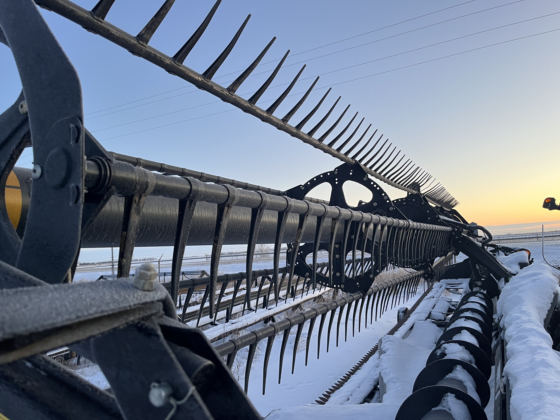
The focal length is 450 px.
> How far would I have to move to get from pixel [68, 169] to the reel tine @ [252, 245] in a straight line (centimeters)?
48.5 cm
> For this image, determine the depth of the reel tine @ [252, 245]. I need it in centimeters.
101.6 cm
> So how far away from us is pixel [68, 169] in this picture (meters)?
0.610 m
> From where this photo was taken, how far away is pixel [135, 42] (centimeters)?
92.1 cm
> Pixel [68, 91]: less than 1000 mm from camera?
Yes
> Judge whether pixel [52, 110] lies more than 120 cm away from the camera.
No
